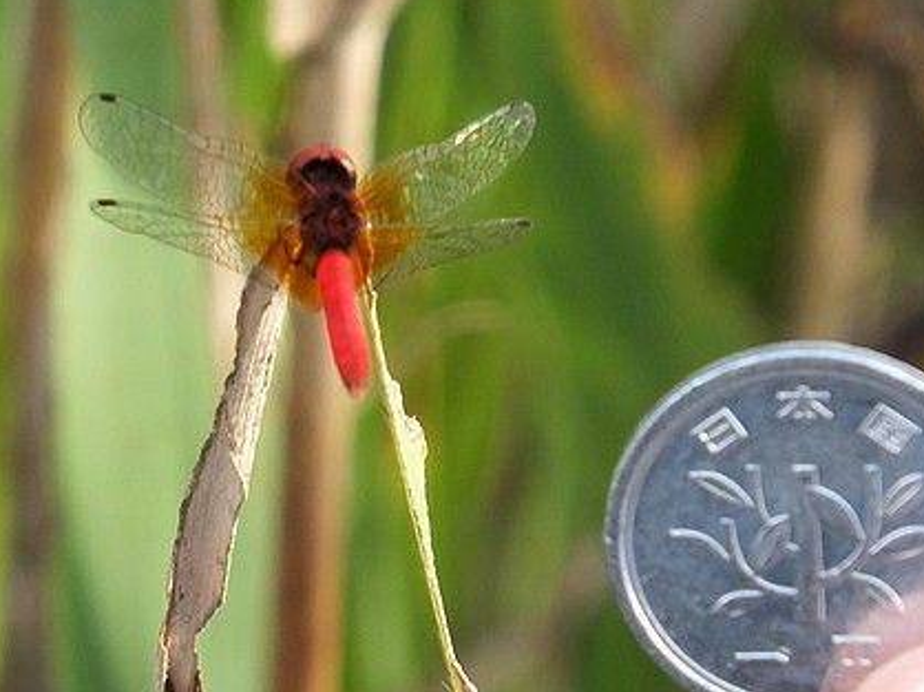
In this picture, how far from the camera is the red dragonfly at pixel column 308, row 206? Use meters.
0.158 m

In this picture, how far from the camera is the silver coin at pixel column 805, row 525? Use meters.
0.169 m

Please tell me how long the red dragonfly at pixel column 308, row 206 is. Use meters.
0.023 m

